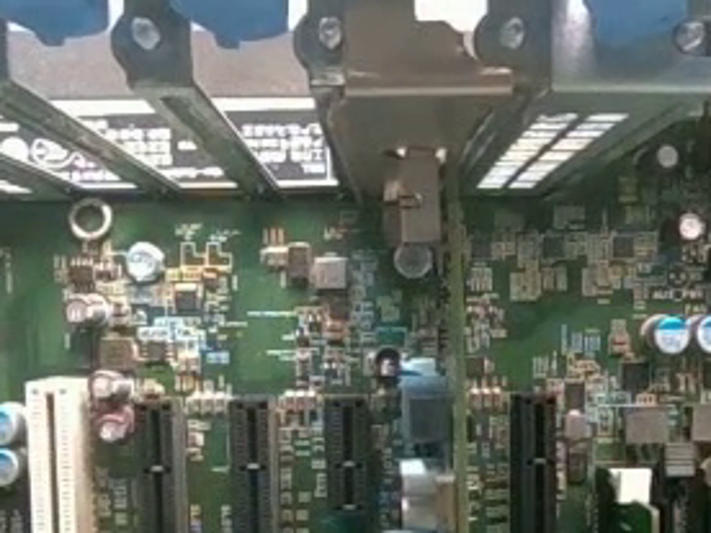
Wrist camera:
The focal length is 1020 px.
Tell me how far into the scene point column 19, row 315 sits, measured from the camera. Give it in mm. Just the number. 227
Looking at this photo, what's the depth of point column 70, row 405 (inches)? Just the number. 8.5
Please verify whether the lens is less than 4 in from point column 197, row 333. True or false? false
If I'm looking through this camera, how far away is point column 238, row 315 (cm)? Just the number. 22.6
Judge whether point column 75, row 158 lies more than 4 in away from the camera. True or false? true
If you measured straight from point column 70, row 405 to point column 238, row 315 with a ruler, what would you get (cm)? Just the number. 4.0
